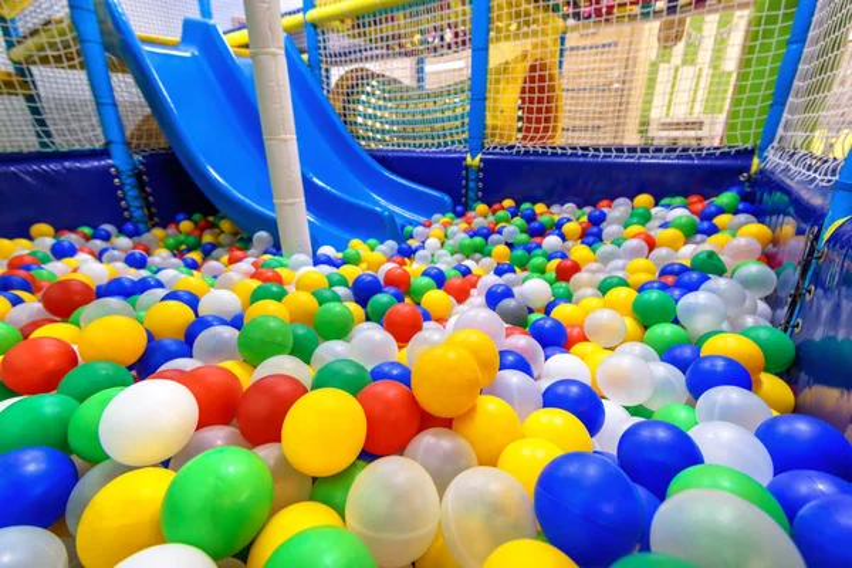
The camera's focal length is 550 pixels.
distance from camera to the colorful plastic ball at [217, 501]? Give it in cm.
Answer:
35
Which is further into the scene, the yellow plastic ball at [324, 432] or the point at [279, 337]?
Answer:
point at [279, 337]
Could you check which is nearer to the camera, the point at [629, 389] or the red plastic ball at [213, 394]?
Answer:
red plastic ball at [213, 394]
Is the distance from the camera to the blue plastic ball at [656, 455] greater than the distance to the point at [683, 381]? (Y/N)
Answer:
N
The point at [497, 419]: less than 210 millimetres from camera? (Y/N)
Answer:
N
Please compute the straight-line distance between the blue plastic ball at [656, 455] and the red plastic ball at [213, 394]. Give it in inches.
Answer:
15
